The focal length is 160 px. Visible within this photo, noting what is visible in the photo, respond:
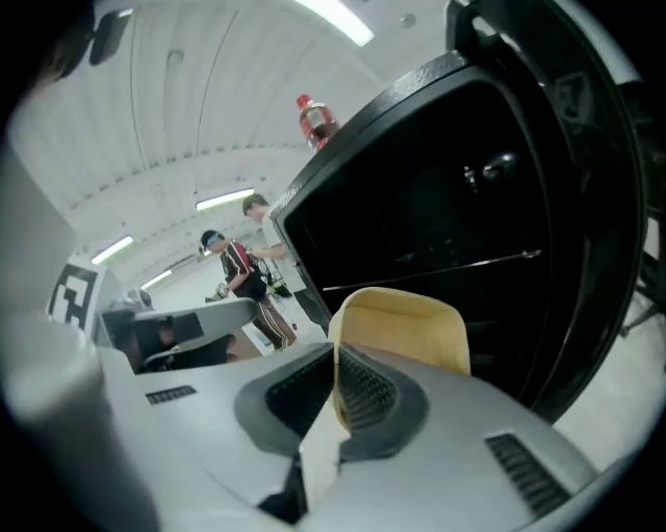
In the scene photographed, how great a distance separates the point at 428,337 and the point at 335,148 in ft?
0.733

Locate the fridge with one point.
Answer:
[468,209]

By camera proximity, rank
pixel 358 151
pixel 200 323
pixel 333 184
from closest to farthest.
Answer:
pixel 200 323 → pixel 358 151 → pixel 333 184

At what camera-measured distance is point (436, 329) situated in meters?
0.141

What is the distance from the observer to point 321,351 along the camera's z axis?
93 millimetres

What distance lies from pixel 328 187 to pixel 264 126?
2.605 metres

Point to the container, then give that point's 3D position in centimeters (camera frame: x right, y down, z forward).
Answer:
(405, 324), at (7.0, 6.0, 14.5)

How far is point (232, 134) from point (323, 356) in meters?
2.671

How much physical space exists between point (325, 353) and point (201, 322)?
92mm

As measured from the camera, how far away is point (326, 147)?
0.151 meters

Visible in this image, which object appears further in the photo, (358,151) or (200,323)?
(358,151)

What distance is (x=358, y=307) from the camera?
13.7 centimetres

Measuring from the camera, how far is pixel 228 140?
1563 millimetres

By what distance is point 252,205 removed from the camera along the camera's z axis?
1.089m

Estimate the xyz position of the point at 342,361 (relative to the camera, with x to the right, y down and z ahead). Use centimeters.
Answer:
(0.5, 6.4, 9.5)

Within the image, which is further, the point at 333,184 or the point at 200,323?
the point at 333,184

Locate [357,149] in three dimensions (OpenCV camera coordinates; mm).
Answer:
(22, -116, 135)

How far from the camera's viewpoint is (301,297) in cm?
115.6

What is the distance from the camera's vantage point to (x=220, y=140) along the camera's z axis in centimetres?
147.0
